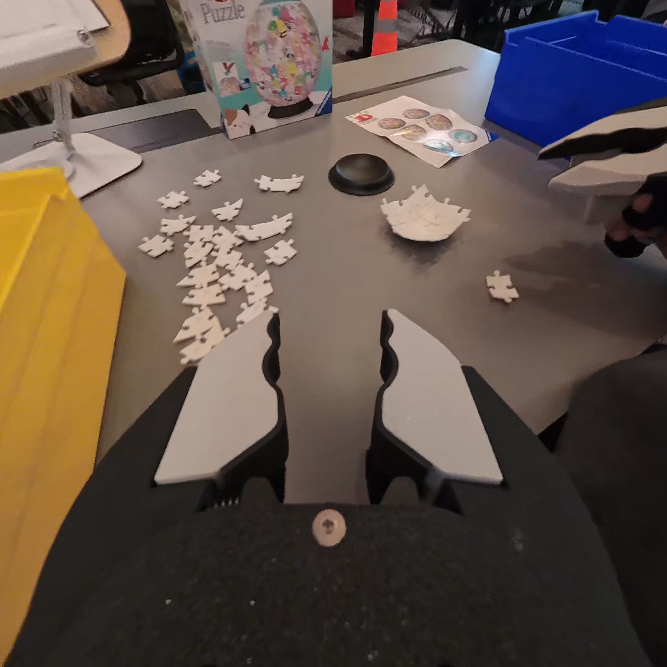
Which has more distance from the camera: the point at column 392, row 188 or the point at column 470, row 259?
1: the point at column 470, row 259
2: the point at column 392, row 188

2: the point at column 392, row 188

Which has more distance from the camera: the point at column 207, row 446 or the point at column 155, row 234?
1: the point at column 155, row 234
2: the point at column 207, row 446

1: the point at column 155, row 234

Which has more distance from the camera: the point at column 409, row 440 or the point at column 156, row 251?
1: the point at column 409, row 440
2: the point at column 156, row 251

2: the point at column 156, row 251

Tell me the distance from the viewpoint to the point at column 443, row 618.
1: 1.0 cm
2: 7.9 cm
3: 2.0 cm
4: 4.0 cm

4: 4.0 cm

Estimate the distance that separates the point at column 155, row 234 and the point at column 470, row 259.
1: 35.7 cm
2: 116.0 cm
3: 64.4 cm

1: 35.7 cm

